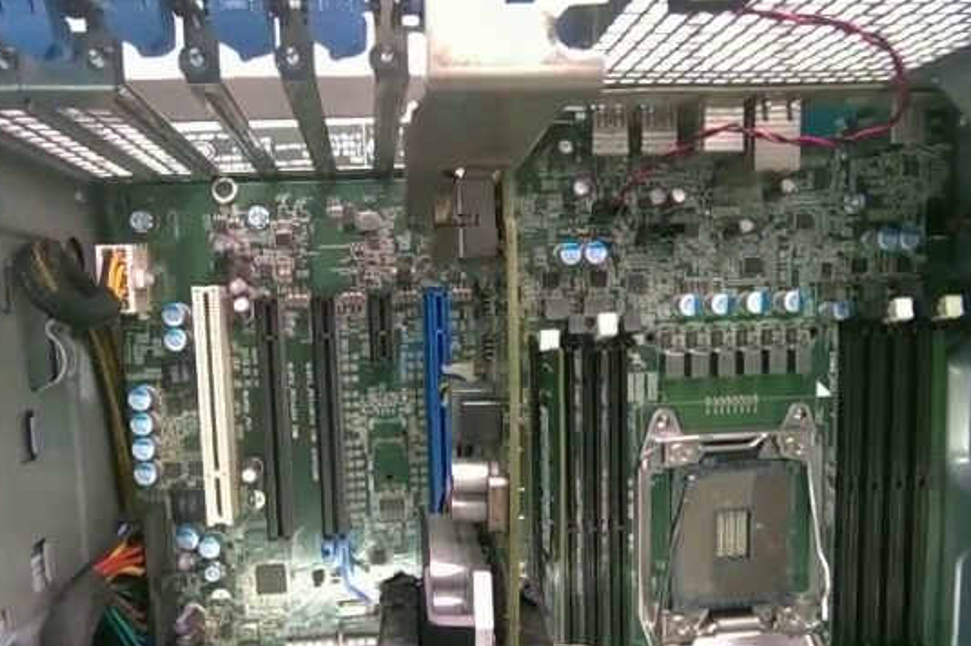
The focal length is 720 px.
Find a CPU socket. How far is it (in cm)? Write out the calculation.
Position in the image: (726, 505)
Edges: (638, 537), (823, 530)
Size in the image = sqrt((823 - 638)**2 + (537 - 530)**2) = 185 px
Actual size ~ 7.3 cm
Distance from the camera = focal length * actual size / size in the image = 720 * 7.3 / 185 = 28.4 cm
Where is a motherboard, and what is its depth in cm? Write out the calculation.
Position in the image: (732, 354)
Edges: (133, 432), (941, 432)
Size in the image = 941 - 133 = 808 px
Actual size ~ 31.5 cm
Distance from the camera = focal length * actual size / size in the image = 720 * 31.5 / 808 = 28.1 cm
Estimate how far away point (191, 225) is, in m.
0.259
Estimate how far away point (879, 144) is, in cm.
26.6
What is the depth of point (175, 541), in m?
0.265
